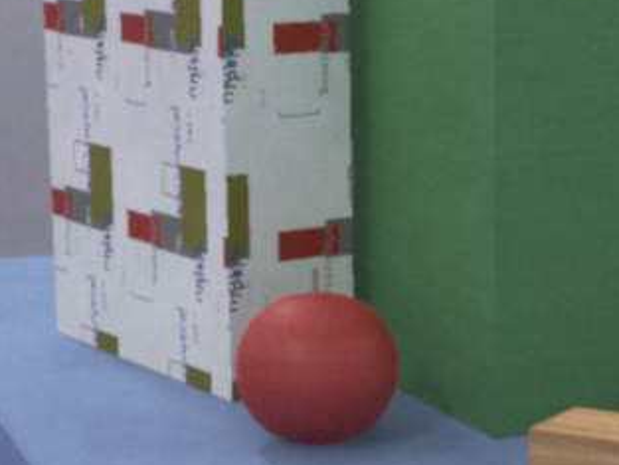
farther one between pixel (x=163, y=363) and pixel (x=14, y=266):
Pixel (x=14, y=266).
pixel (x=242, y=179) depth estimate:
936 millimeters.
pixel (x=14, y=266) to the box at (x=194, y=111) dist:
340 millimeters.
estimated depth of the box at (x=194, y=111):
949 millimeters.
